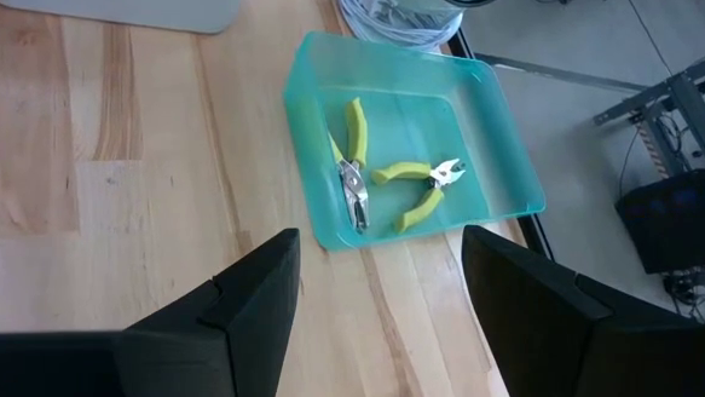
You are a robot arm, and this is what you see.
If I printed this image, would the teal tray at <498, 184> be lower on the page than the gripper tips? no
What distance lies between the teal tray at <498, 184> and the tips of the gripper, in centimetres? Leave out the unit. 39.4
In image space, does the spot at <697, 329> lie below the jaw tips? yes
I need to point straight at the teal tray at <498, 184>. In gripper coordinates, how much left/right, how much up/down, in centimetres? 16.2 right; 11.1 down
